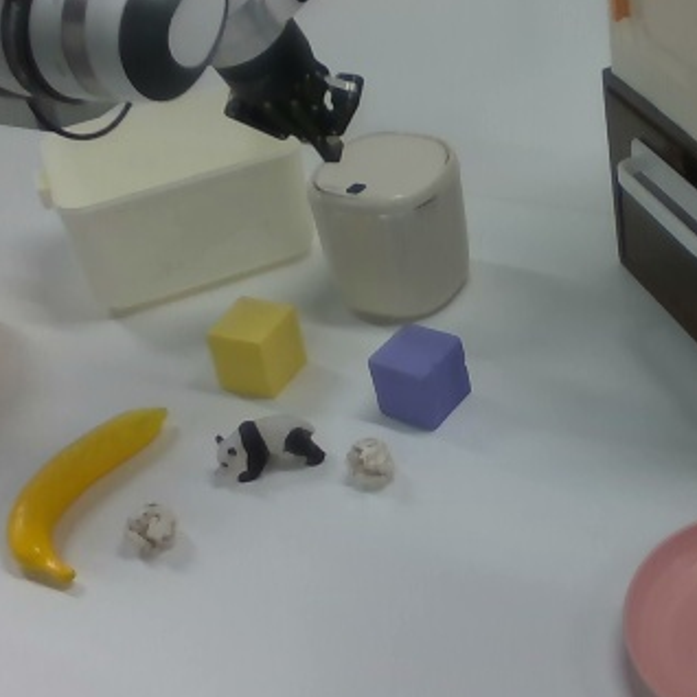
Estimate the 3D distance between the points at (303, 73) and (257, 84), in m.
0.040
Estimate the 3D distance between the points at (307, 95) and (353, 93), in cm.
3.8
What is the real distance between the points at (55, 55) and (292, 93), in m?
0.237
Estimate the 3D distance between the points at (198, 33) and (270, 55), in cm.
12.6
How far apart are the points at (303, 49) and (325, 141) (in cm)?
11.7
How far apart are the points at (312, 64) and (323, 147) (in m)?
0.107
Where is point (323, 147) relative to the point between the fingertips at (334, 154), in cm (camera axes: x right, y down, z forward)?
-0.7, -0.4, -2.6
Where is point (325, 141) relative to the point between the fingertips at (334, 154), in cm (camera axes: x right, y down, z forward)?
-0.4, -0.9, -3.1
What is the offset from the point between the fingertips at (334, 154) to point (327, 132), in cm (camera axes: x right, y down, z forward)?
-0.1, -1.5, -4.1
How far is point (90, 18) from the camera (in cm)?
87.4
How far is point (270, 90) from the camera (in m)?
1.054
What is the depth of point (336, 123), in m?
1.123
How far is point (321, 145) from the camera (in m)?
1.159
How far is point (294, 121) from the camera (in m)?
1.128
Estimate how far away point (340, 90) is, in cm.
109.3
